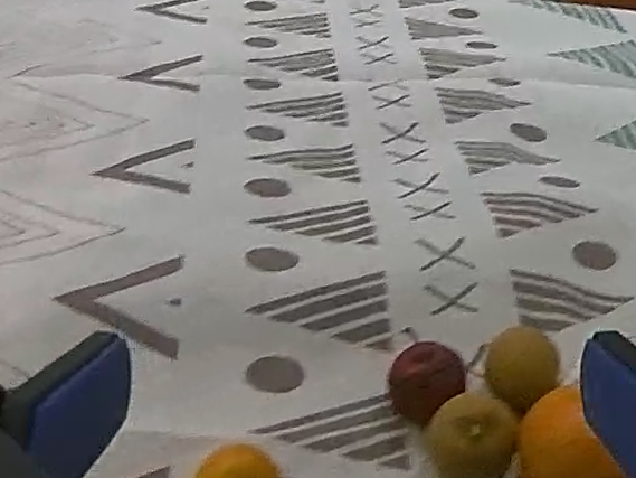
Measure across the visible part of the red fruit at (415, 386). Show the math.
Physical size ≈ 2.6 cm
Opposite edges: (393, 406), (455, 351)
Size in the image = √((455 - 393)² + (406 - 351)²) = 83 px
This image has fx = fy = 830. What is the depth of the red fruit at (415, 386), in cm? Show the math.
Distance = focal length · physical size / size in the image = 830 · 2.6 / 83 = 26.0 cm
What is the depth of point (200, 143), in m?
0.37
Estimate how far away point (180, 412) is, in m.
0.24
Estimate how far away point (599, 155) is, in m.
0.39
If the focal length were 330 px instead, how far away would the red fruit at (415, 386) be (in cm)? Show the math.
Distance = focal length · physical size / size in the image = 330 · 2.6 / 83 = 10.3 cm
